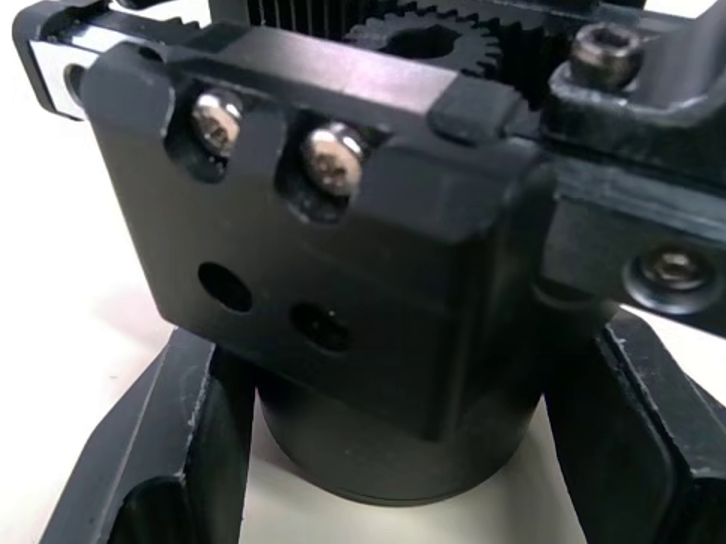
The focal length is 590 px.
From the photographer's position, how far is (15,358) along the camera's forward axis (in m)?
0.104

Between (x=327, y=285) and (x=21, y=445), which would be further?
(x=21, y=445)

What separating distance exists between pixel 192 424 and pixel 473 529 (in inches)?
1.81

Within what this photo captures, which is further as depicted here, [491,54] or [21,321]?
[21,321]

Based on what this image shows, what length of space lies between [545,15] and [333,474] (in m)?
0.063

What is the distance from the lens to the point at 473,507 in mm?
88

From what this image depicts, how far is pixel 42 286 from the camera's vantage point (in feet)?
0.378

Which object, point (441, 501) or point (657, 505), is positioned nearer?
point (657, 505)

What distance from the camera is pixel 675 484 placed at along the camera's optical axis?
5.9 centimetres

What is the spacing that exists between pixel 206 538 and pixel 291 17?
0.059 m

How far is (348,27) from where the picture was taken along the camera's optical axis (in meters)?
0.068

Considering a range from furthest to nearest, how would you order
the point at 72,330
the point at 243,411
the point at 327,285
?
the point at 72,330 → the point at 243,411 → the point at 327,285

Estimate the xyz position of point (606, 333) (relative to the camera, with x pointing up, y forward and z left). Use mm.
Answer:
(-7, 72, -29)

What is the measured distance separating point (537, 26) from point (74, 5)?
0.049 m

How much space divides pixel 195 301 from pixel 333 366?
0.052 ft

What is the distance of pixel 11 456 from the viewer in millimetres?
91

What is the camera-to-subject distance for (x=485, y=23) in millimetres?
64

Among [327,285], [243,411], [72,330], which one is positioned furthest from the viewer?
[72,330]

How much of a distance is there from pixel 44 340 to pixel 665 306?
0.101 m

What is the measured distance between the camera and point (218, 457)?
0.215 ft

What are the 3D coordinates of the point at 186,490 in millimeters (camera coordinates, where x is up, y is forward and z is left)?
(-21, 58, 17)

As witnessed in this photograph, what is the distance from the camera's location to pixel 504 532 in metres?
0.085

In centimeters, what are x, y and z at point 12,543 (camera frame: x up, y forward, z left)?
(-3.9, 8.3, 5.0)
